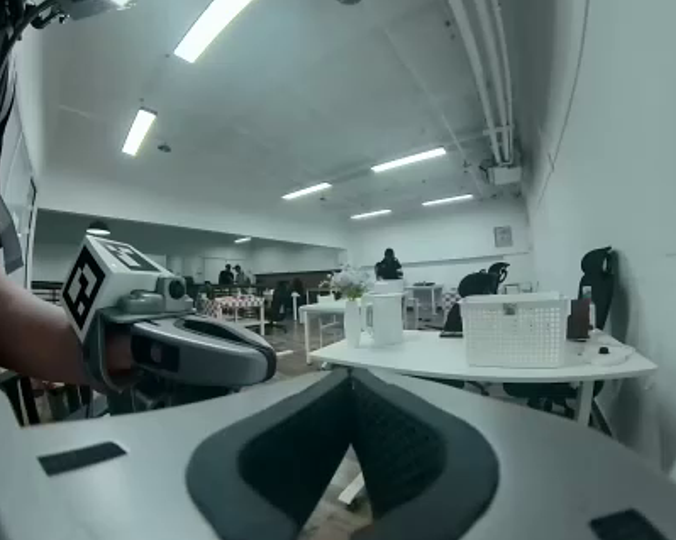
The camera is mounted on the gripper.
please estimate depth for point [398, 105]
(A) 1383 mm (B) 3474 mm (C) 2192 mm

B

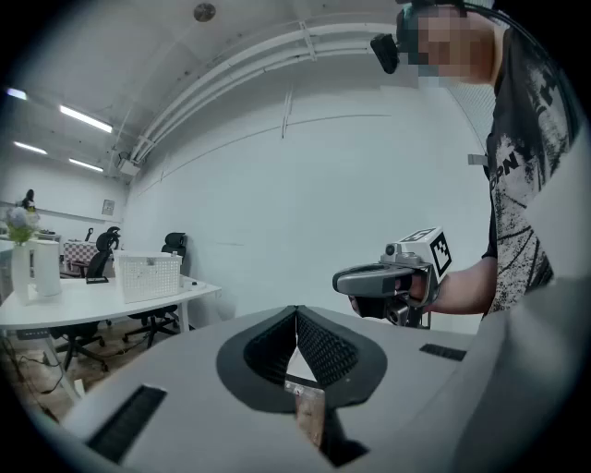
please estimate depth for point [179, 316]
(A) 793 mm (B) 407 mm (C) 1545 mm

A

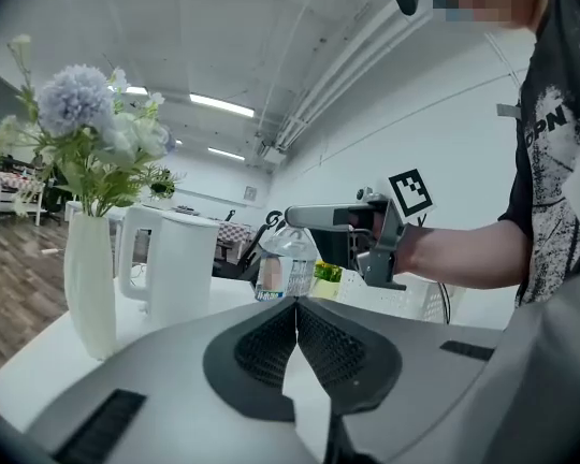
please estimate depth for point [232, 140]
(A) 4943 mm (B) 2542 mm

A

